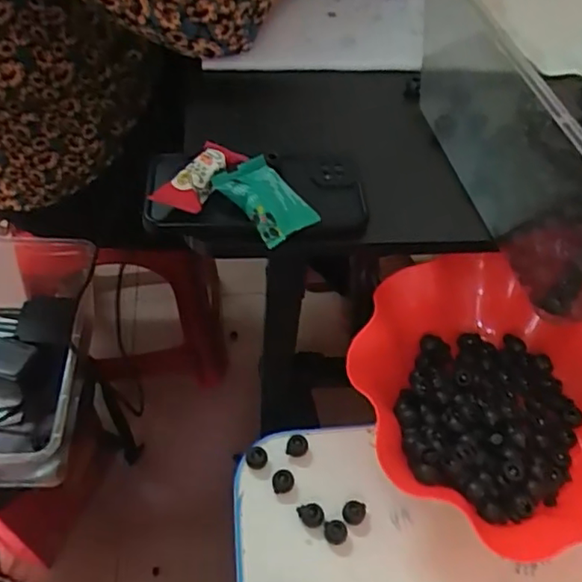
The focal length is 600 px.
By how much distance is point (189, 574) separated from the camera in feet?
3.300

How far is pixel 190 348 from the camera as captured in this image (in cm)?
111.1

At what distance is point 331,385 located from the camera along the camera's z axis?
653 millimetres

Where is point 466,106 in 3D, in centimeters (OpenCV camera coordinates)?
(15.4, -16.1, 51.8)

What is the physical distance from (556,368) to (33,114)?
24.03 inches

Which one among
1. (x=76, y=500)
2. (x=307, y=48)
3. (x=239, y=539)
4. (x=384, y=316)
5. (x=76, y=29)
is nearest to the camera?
(x=239, y=539)

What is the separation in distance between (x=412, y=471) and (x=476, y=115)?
0.308 meters

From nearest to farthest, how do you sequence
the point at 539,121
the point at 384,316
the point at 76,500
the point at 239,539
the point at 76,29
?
the point at 239,539, the point at 384,316, the point at 539,121, the point at 76,29, the point at 76,500

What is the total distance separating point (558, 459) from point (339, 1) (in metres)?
0.498

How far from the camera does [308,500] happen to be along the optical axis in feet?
1.390

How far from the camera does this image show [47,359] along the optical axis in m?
0.788

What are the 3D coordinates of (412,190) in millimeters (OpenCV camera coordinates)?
(119, -98, 578)

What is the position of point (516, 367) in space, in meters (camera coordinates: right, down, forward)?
(0.181, 0.062, 0.481)

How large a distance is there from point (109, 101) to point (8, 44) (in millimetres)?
141

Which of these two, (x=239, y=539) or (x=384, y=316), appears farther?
(x=384, y=316)

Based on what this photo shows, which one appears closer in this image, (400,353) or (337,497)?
(337,497)

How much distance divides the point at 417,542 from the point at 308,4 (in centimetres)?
52.7

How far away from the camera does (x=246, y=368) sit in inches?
50.12

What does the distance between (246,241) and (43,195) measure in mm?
411

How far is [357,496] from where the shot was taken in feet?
1.388

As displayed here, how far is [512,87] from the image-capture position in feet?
1.746

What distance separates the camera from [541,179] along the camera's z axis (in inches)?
17.99

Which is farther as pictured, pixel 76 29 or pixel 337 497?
pixel 76 29
